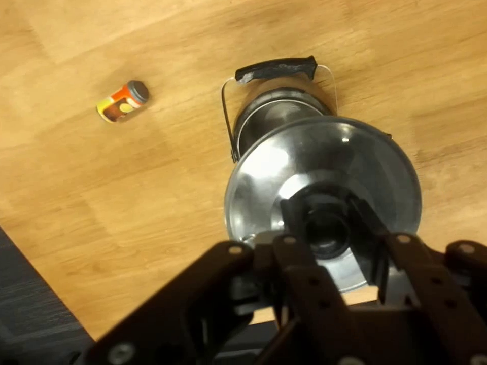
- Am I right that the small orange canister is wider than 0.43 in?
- yes
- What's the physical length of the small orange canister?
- 2.4 in
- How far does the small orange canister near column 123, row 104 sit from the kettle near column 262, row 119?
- 6.4 in
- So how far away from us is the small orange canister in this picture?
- 16.0 in
